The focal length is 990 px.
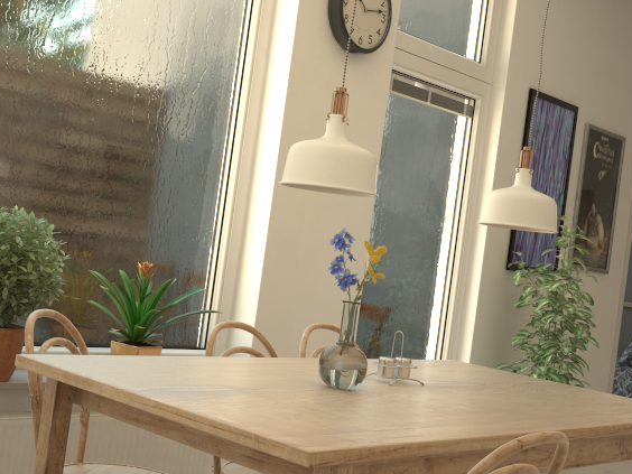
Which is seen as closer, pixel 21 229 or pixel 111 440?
pixel 21 229

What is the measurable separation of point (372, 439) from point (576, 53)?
14.8 ft

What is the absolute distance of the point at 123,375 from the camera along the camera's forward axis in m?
2.13

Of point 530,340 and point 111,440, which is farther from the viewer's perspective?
point 530,340

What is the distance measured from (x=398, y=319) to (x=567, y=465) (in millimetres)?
2636

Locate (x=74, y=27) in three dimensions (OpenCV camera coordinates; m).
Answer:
(-0.86, -0.74, 3.47)

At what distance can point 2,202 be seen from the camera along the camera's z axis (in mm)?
3323

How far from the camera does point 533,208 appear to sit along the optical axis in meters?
2.84

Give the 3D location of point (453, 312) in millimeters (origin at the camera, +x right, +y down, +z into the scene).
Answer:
(720, 395, 5308)

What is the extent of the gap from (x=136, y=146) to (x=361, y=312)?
5.05ft

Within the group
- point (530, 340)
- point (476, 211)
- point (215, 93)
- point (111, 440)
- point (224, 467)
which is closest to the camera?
point (224, 467)

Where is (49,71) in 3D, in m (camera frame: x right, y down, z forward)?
(-0.93, -0.58, 3.41)

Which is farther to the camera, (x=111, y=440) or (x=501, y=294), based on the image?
(x=501, y=294)

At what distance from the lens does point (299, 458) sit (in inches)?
64.7

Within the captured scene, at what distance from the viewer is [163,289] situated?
3.52 m

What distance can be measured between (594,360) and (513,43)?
221 centimetres

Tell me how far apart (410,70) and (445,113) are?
1.33 feet

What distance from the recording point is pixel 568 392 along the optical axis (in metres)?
3.05

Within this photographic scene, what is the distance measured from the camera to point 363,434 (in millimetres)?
1858

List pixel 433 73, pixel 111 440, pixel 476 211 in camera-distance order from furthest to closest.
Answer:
pixel 476 211 > pixel 433 73 > pixel 111 440

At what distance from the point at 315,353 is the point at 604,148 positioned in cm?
346

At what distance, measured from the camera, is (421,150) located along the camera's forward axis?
16.4ft

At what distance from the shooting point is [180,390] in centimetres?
205
